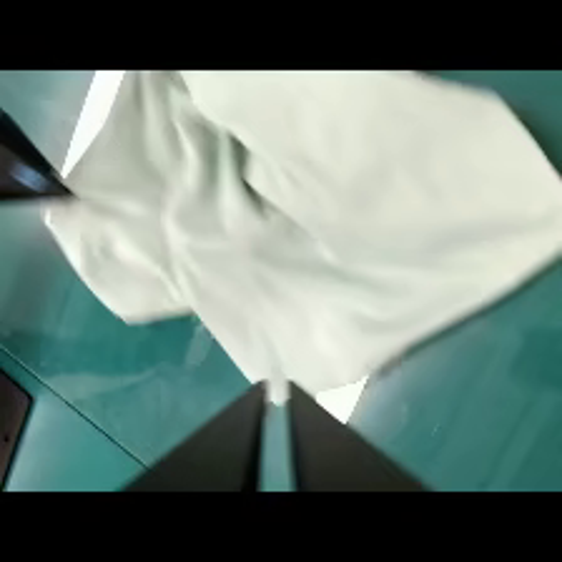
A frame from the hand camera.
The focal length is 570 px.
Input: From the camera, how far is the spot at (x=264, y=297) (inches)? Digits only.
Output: 17
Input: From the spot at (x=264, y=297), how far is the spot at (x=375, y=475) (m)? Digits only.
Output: 0.33
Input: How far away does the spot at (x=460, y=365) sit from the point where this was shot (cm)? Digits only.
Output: 37
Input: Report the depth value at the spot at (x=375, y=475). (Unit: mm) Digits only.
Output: 110
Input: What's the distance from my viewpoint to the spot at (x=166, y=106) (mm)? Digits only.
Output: 483
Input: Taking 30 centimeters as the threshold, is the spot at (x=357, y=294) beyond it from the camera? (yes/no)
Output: yes
